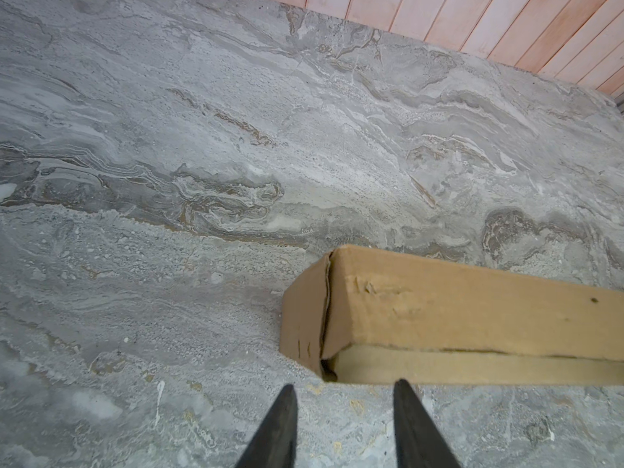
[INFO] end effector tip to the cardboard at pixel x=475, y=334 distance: 55 millimetres
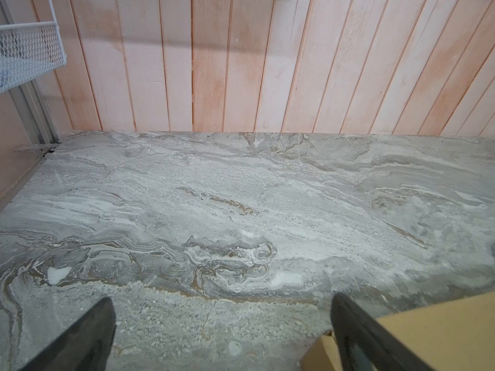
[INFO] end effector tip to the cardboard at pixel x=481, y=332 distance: 197 millimetres
